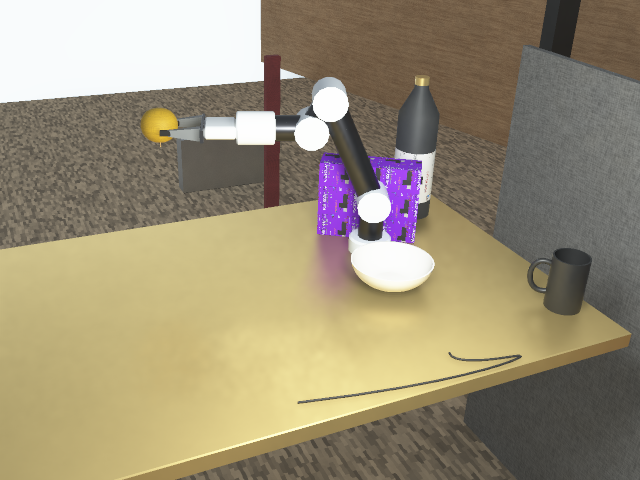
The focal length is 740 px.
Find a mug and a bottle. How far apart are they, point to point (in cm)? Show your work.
Mug: pixel (563, 280), depth: about 128.2 cm
Bottle: pixel (419, 136), depth: about 155.4 cm
Difference in the image plane: about 36.0 cm
Depth difference = 155.4 - 128.2 = 27.2 cm
Distance = sqrt(difference in the image plane^2 + depth difference^2) = sqrt(36.0^2 + 27.2^2) = 45.1 cm
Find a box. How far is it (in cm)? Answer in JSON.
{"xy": [343, 197], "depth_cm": 151.5}
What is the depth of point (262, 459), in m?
2.15
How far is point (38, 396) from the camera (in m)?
1.06
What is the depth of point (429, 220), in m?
1.64
